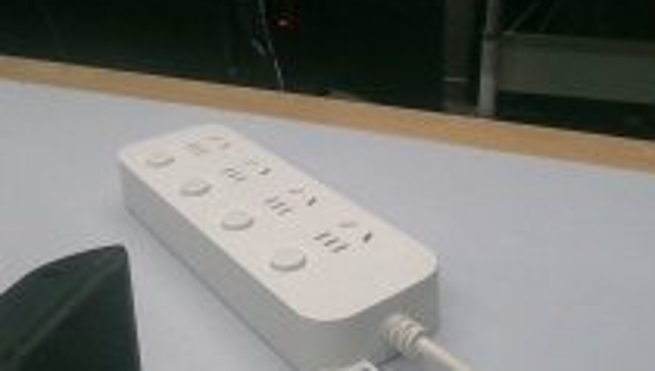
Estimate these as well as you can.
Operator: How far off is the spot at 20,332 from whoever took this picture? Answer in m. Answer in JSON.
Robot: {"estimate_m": 0.070}
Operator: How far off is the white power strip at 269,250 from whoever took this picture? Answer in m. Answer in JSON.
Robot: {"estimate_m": 0.288}
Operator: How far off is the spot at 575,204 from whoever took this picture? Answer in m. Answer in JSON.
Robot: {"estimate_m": 0.372}
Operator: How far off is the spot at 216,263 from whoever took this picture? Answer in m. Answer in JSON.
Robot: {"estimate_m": 0.299}
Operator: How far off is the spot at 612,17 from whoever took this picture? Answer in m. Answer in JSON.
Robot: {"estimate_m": 2.007}
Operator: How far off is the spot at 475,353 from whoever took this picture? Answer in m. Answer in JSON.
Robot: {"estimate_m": 0.267}
